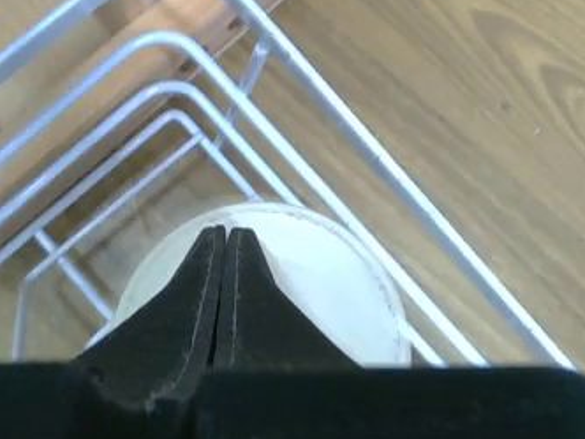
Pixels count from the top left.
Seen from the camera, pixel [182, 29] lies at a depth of 8.2 inches.
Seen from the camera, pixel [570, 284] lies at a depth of 10.9 inches.
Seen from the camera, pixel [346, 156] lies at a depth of 10.6 inches.
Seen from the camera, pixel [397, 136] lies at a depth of 10.7 inches.
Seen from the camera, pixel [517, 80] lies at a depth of 11.0 inches.
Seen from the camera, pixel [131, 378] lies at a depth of 2.9 inches.
